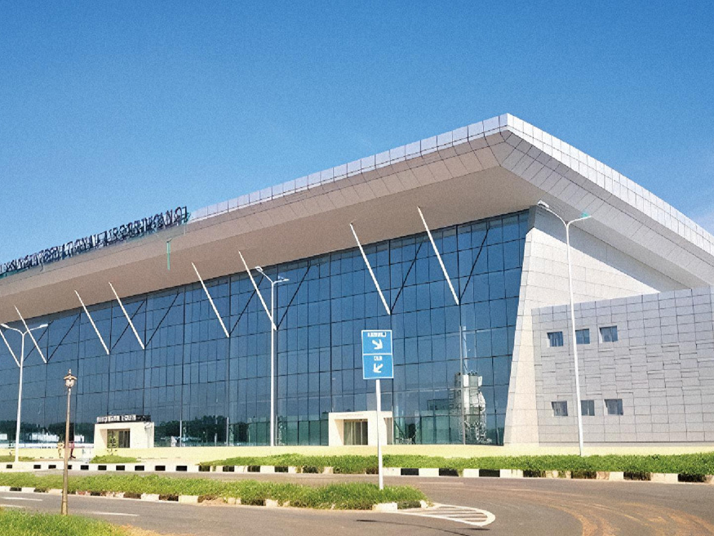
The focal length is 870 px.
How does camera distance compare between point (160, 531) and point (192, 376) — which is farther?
point (192, 376)

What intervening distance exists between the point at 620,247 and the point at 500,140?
556 inches

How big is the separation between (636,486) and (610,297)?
25176 millimetres

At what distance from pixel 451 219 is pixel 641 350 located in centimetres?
1271

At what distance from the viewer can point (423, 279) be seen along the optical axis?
2056 inches

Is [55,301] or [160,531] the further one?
[55,301]

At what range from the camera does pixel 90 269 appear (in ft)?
215

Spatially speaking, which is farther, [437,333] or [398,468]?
[437,333]

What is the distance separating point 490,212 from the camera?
48.4m

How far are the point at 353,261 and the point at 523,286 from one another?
13213 millimetres

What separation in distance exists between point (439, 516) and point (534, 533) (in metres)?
3.77

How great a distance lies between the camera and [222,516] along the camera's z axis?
63.1 feet

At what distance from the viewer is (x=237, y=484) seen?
24.4 m

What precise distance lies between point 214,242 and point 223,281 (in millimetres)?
8693

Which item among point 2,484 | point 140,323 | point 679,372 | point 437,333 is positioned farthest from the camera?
point 140,323

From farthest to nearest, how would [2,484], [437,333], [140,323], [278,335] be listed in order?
[140,323] → [278,335] → [437,333] → [2,484]

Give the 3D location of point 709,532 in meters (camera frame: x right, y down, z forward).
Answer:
(5.68, 4.26, 14.39)

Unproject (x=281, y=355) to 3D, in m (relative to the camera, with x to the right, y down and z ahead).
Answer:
(-5.31, 6.13, 60.48)

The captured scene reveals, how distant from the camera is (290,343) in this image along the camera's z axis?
6005 cm

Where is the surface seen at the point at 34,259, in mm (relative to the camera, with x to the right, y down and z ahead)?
(-25578, -682, 67572)

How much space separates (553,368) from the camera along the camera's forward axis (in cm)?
4596

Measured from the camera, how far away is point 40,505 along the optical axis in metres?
23.7

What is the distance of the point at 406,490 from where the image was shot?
21.0 meters
